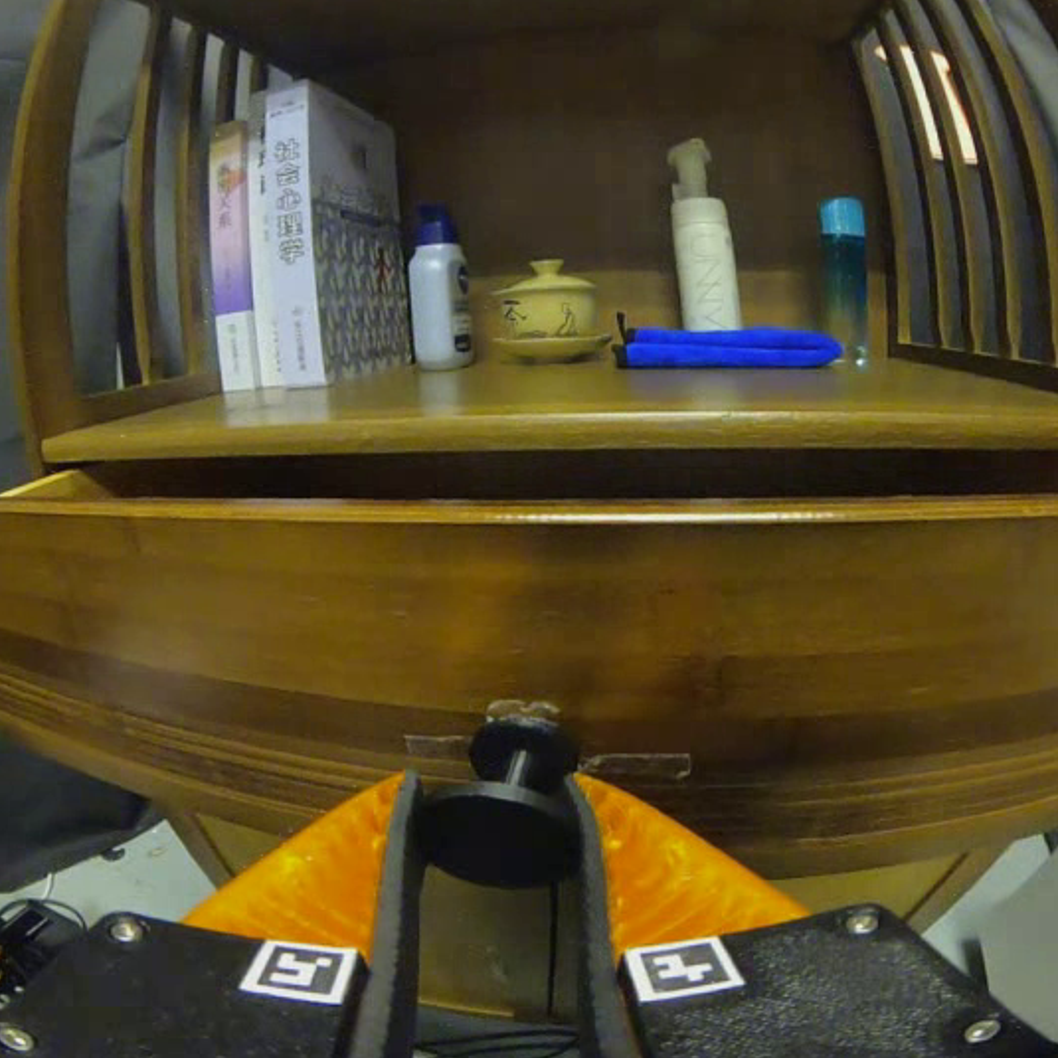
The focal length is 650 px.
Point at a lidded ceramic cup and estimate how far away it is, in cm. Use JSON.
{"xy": [546, 311], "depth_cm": 42.6}
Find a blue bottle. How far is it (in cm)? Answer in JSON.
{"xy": [843, 273], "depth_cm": 39.9}
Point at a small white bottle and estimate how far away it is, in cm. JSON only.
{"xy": [440, 291], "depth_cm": 43.3}
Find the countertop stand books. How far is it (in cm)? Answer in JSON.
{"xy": [301, 238], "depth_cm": 37.2}
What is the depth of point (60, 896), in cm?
76.1
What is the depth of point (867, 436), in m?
0.20
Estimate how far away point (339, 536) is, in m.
0.15
